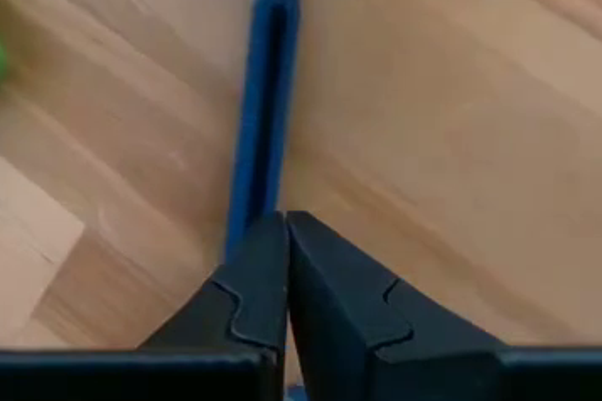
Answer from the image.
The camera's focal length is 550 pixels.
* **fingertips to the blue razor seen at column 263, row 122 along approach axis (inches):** 0.4
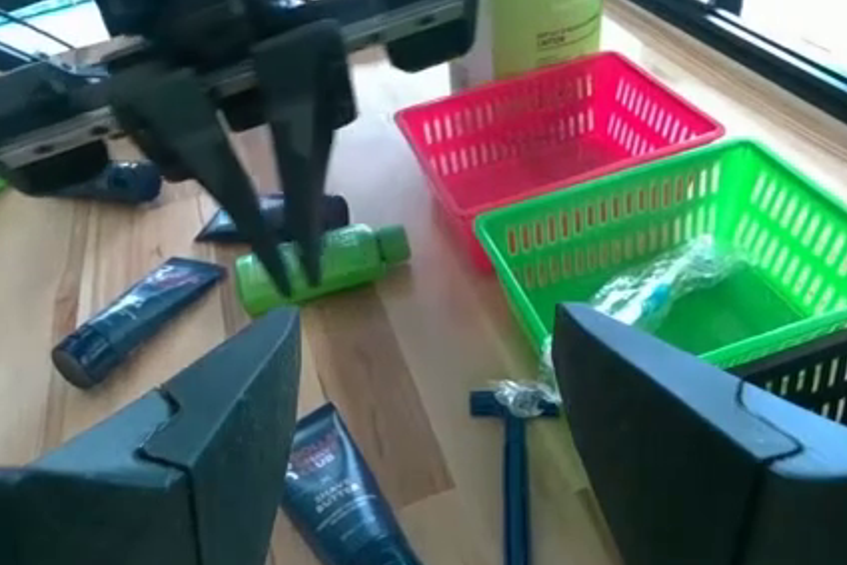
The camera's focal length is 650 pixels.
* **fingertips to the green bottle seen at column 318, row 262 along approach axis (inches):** 3.4
